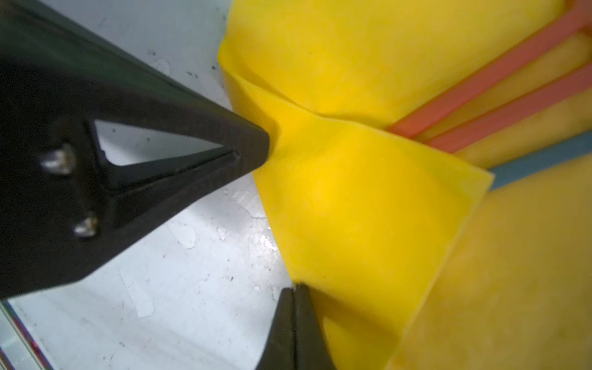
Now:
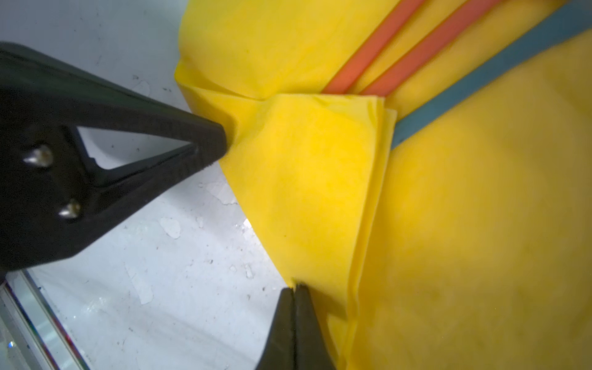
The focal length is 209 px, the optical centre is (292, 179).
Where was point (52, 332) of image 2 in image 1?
[13, 337]
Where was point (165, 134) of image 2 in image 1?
[211, 138]
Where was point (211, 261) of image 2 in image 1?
[231, 278]
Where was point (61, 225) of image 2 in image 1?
[74, 244]
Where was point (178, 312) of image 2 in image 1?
[185, 330]
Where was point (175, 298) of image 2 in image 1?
[182, 315]
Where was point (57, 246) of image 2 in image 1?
[64, 270]
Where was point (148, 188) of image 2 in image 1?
[179, 199]
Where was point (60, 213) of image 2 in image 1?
[76, 229]
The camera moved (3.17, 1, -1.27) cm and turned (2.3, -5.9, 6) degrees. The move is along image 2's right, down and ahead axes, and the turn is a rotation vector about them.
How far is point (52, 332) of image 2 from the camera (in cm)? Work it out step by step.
In image 1: (13, 337)
Lens distortion: small, but non-square pixels can throw off triangulation
Depth by eye ≈ 16.7 cm
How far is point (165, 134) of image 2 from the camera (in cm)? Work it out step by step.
In image 1: (211, 138)
Lens distortion: small
Without the rotation = (211, 138) rotated by (-2.3, 5.9, -6) degrees = (232, 155)
Shift in x = 232 − 165 = 67 px
Pixels from centre = 232 − 292 = -60 px
Depth = (focal length × move right − pixels from centre × move ahead) / shift = (209 × 3.17 − (-60) × (-1.27)) / 67 = (662.53 − 76.2) / 67 = 586.33 / 67 = 8.8 cm
